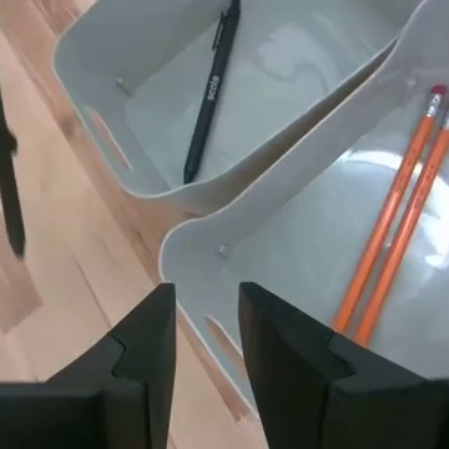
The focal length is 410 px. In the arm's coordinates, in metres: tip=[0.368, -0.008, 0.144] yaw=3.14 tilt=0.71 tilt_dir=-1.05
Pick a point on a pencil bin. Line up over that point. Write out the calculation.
Pencil bin: at (135, 55)
Where the gripper would land: (285, 313)
Error right in the image ≈ -0.087 m
Error up in the image ≈ 0.181 m
Image right, in the arm's axes = (cos(yaw), sin(yaw)) = (cos(3.14), sin(3.14)) = (-1.000, 0.002)
Image up, in the arm's axes = (-sin(yaw), cos(yaw)) = (-0.002, -1.000)
Move = error right × image right + error up × image up = -0.087 × (-1.000, 0.002) + 0.181 × (-0.002, -1.000) = (0.087, -0.181) m
Goal = tip + move = (0.368, -0.008) + (0.087, -0.181) = (0.455, -0.189) m
Length of the move = √(0.087² + (-0.181)²) = 0.201 m
Lined up to begin with (within 0.02 m)? 0.201 ≥ 0.02, so no
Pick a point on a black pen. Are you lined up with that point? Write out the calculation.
Black pen: at (230, 20)
Where the gripper would land: (285, 313)
Error right in the image ≈ -0.022 m
Error up in the image ≈ 0.208 m
Image right, in the arm's axes = (cos(yaw), sin(yaw)) = (cos(3.14), sin(3.14)) = (-1.000, 0.002)
Image up, in the arm's axes = (-sin(yaw), cos(yaw)) = (-0.002, -1.000)
Move = error right × image right + error up × image up = -0.022 × (-1.000, 0.002) + 0.208 × (-0.002, -1.000) = (0.022, -0.208) m
Goal = tip + move = (0.368, -0.008) + (0.022, -0.208) = (0.390, -0.216) m
Length of the move = √(0.022² + (-0.208)²) = 0.209 m
Lined up (within 0.02 m)? 0.209 ≥ 0.02, so no
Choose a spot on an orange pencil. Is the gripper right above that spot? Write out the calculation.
Orange pencil: at (414, 149)
Where the gripper would land: (285, 313)
Error right in the image ≈ 0.079 m
Error up in the image ≈ 0.090 m
Image right, in the arm's axes = (cos(yaw), sin(yaw)) = (cos(3.14), sin(3.14)) = (-1.000, 0.002)
Image up, in the arm's axes = (-sin(yaw), cos(yaw)) = (-0.002, -1.000)
Move = error right × image right + error up × image up = 0.079 × (-1.000, 0.002) + 0.090 × (-0.002, -1.000) = (-0.079, -0.090) m
Goal = tip + move = (0.368, -0.008) + (-0.079, -0.090) = (0.289, -0.098) m
Length of the move = √((-0.079)² + (-0.090)²) = 0.120 m
Lined up (within 0.02 m)? 0.120 ≥ 0.02, so no
